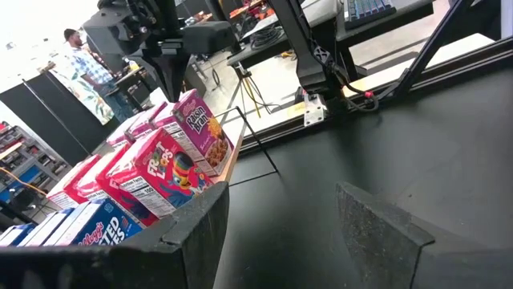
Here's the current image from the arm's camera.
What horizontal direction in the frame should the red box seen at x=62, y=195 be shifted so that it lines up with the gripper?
right
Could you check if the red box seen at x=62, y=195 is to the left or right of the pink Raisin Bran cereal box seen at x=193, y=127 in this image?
left
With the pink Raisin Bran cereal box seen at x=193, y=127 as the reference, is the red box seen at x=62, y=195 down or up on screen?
down
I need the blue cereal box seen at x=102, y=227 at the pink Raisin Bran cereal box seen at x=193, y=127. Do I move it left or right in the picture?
right
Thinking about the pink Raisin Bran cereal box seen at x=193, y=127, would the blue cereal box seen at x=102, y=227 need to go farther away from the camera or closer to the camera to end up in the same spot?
farther
